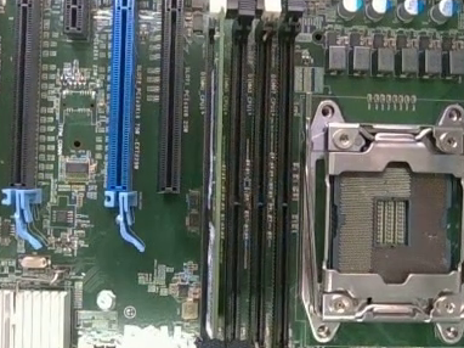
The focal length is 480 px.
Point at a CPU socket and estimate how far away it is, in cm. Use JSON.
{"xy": [392, 223], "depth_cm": 20.4}
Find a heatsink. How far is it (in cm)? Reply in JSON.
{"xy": [12, 335], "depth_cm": 19.3}
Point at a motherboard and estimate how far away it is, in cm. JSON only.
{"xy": [277, 117], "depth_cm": 20.5}
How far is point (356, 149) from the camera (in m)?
0.205
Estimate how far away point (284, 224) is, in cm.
20.4
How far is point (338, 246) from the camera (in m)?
0.203
